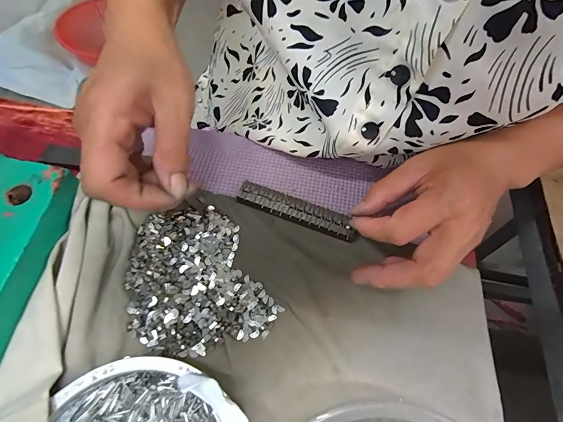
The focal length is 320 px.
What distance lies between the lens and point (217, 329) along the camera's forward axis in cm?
21.4

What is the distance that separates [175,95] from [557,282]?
302 mm

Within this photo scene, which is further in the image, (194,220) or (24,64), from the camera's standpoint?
(24,64)

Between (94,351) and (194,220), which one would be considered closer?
(94,351)

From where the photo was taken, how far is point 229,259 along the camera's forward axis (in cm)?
24.1

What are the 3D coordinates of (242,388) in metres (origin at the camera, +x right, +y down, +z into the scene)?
(-0.024, 0.113, 0.202)

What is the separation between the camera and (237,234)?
0.819ft

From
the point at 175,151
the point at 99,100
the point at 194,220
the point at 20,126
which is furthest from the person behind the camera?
the point at 20,126

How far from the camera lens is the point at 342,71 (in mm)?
210

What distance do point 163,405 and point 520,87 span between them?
0.27m

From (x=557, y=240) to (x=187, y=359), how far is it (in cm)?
28.5

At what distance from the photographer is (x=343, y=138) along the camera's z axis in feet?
0.74

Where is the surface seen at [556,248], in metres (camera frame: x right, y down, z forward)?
(0.211, 0.029, 0.233)

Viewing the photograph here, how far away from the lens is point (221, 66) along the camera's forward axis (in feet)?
1.18

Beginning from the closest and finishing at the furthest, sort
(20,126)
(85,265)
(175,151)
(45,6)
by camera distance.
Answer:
(175,151) → (85,265) → (20,126) → (45,6)

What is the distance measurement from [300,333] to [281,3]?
21.6cm

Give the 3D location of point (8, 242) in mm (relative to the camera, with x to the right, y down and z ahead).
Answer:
(-161, 19, 194)

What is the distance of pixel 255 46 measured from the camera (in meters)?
0.33

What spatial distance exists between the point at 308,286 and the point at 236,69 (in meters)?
0.25

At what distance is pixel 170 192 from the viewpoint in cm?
19.2

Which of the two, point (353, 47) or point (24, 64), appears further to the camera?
point (24, 64)

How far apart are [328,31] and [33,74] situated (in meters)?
1.42

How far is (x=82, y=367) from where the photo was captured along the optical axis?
0.19 meters
